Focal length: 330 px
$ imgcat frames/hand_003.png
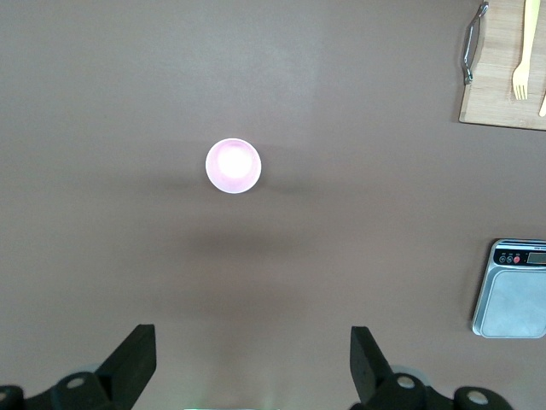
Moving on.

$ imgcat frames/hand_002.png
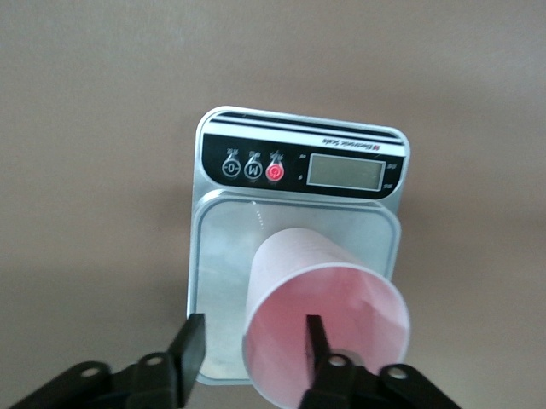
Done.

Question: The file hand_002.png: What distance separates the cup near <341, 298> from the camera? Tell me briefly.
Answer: The depth is 0.224 metres.

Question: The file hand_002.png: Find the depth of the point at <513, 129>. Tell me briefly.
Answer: I'd estimate 0.252 metres.

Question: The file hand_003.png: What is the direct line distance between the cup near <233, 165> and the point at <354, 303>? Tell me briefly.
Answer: The distance is about 0.346 metres.

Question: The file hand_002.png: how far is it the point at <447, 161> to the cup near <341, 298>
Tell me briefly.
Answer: 0.133 metres

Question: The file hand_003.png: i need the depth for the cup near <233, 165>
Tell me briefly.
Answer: Roughly 0.484 metres.

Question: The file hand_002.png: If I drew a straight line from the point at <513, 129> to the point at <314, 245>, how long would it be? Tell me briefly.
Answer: 0.195 metres

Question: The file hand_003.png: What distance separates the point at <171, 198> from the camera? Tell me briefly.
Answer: Depth: 0.536 metres.

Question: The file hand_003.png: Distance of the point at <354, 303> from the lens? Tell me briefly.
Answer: About 0.620 metres from the camera.

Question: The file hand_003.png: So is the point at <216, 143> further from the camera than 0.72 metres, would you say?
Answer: No

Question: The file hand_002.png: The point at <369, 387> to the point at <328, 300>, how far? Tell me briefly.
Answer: Roughly 0.122 metres in a straight line.

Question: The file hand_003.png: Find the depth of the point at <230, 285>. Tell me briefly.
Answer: The camera is 0.588 metres from the point at <230, 285>.

